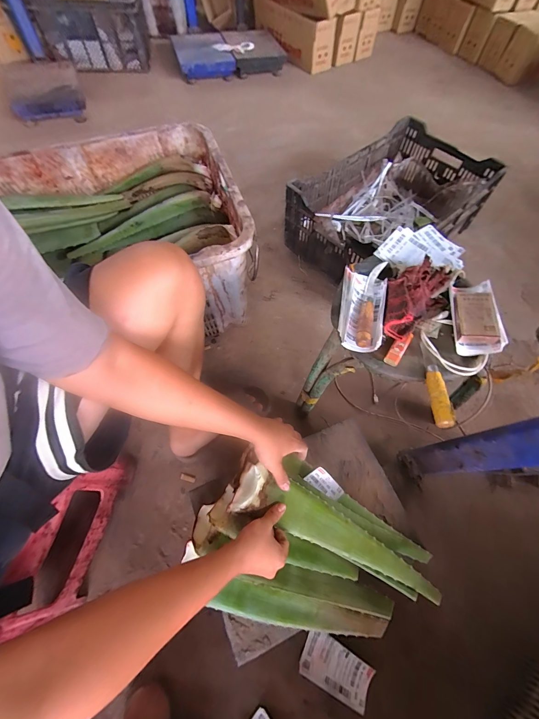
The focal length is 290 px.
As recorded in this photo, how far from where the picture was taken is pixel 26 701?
9.67 inches

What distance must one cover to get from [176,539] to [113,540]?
0.14m

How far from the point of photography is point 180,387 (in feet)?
1.41

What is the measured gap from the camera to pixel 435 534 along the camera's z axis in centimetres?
65.9

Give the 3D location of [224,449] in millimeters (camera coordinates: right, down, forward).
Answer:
(-112, 229, 758)

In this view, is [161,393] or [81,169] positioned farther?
[81,169]

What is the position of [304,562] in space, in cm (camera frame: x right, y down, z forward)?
(6.7, 37.4, 54.8)

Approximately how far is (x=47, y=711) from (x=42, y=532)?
0.33 metres

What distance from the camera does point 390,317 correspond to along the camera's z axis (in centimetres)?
49.7

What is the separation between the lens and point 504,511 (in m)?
0.69

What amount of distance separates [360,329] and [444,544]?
0.55 meters

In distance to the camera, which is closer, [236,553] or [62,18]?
[236,553]

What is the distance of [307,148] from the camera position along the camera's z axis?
1.38m

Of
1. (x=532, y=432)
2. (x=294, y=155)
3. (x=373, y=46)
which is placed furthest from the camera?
(x=373, y=46)

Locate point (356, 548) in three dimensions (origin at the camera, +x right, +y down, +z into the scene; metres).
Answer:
(0.158, 0.338, 0.528)

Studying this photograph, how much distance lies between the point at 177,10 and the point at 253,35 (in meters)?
0.53

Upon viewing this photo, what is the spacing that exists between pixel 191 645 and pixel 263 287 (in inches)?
36.02

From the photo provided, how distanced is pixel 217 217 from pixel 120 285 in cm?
44.7

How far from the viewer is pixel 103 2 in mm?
1607

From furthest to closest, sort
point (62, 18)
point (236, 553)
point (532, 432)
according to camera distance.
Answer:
point (62, 18) → point (236, 553) → point (532, 432)

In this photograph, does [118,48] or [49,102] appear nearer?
[49,102]

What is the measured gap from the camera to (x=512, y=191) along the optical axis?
123.8 centimetres

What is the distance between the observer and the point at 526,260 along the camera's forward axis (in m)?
1.08
